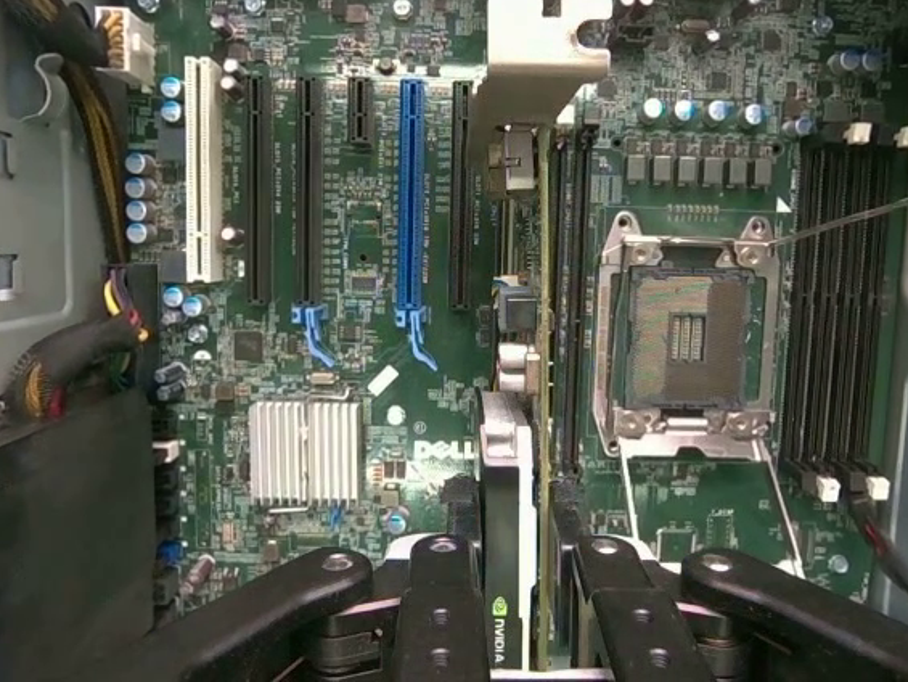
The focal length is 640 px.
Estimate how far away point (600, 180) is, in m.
0.259
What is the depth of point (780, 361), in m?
0.267
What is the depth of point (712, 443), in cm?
25.9
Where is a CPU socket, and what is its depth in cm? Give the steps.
Pixel: (688, 304)
Edges: (678, 450), (690, 238)
Size in pixels = sqrt((690 - 678)**2 + (450 - 238)**2) = 212 px
True size ~ 8.7 cm
Depth = focal length * true size / size in pixels = 640 * 8.7 / 212 = 26.3 cm
